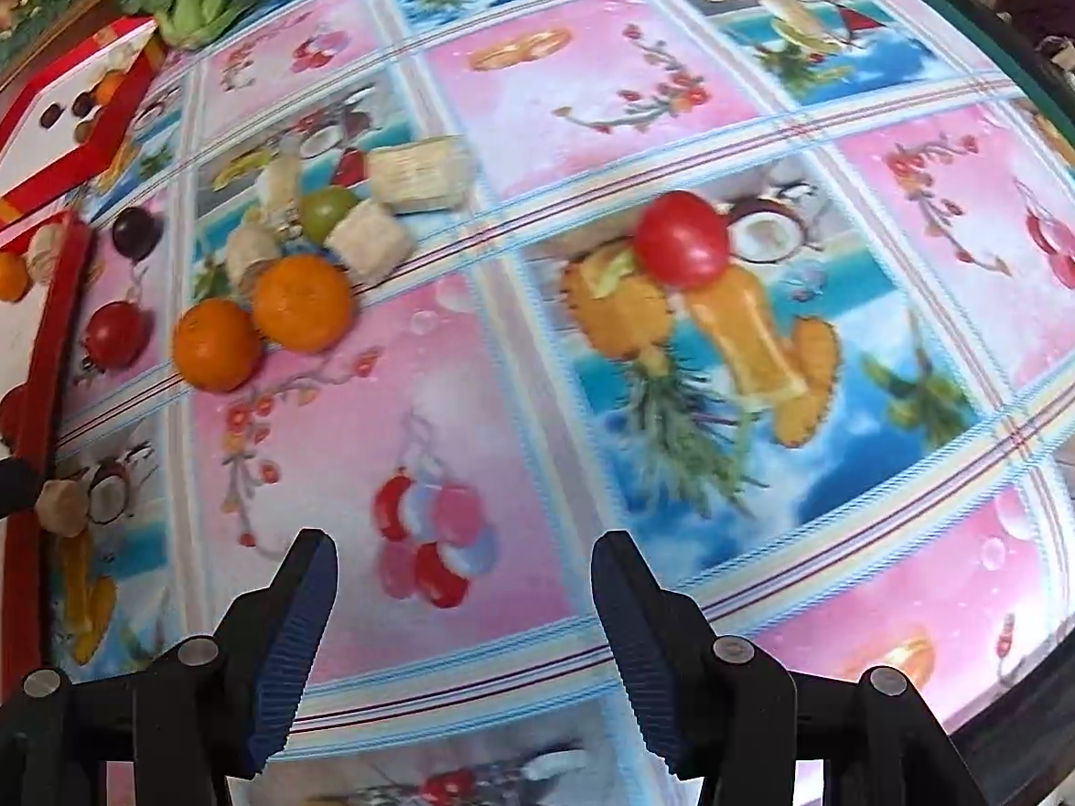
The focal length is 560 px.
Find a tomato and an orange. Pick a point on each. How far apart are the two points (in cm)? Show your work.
Tomato: pixel (682, 239), depth ≈ 15.7 cm
Orange: pixel (300, 297), depth ≈ 18.6 cm
Difference in the image plane ≈ 12.3 cm
Depth difference = 18.6 - 15.7 = 2.9 cm
Straight-line distance = √(difference in the image plane² + depth difference²) = √(12.3² + 2.9²) = 12.6 cm
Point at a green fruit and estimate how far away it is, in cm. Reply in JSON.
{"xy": [326, 206], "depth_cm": 20.8}
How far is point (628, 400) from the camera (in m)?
0.168
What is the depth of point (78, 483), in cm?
22.5
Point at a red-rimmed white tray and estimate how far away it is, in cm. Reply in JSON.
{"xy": [26, 165], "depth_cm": 39.3}
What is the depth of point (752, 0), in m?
0.222
